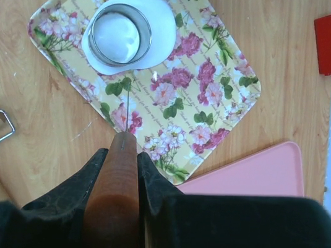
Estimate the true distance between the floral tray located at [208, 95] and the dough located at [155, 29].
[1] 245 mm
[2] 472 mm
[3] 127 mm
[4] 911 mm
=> [3]
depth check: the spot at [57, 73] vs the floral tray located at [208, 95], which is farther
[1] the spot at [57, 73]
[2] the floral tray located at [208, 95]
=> [2]
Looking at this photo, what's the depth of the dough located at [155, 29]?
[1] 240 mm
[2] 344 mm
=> [2]
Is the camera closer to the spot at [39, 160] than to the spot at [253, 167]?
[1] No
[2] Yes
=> [2]
